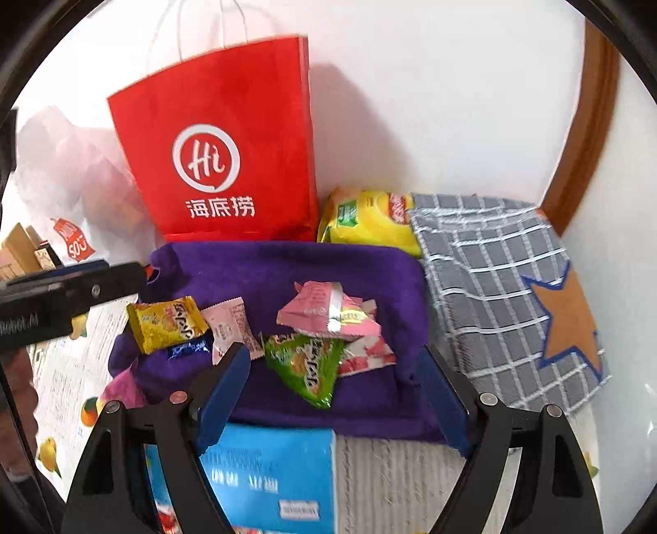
What depth does the camera see the point at (292, 356) at? Report lengths in cm. -> 19.6 cm
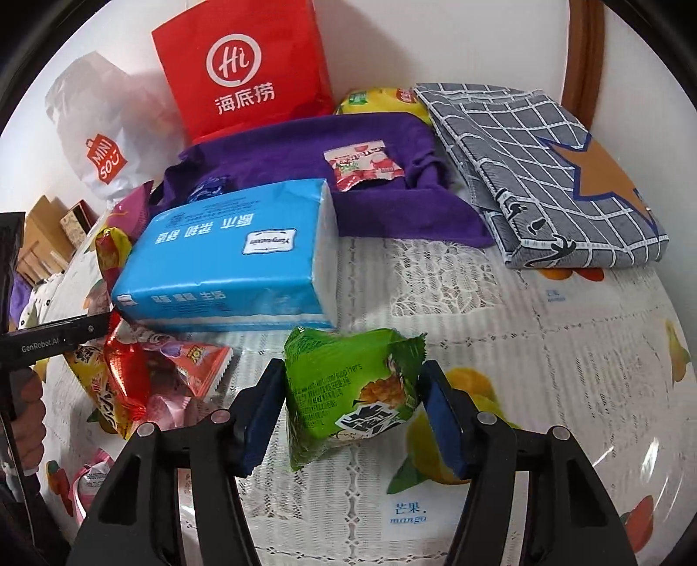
What depth does the camera see the point at (532, 178) at? Report lengths in cm. -> 19.1 cm
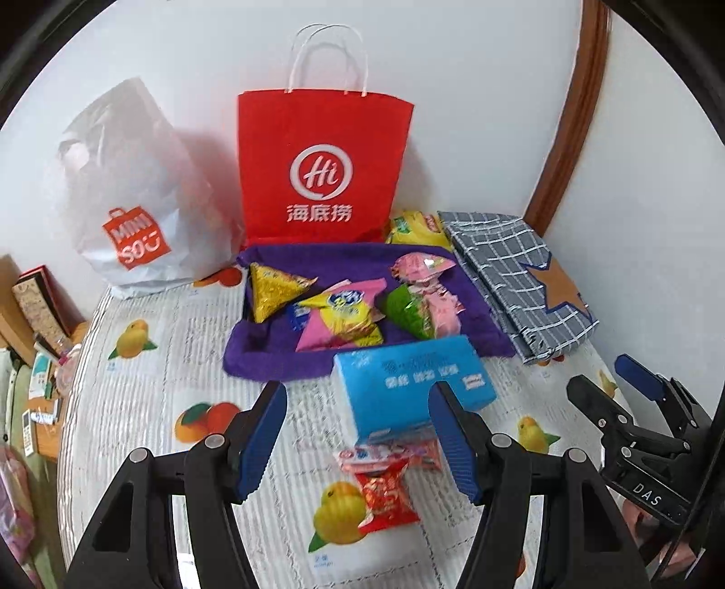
What depth does the camera see the point at (565, 235) at? Report lengths in cm. -> 54.4 cm
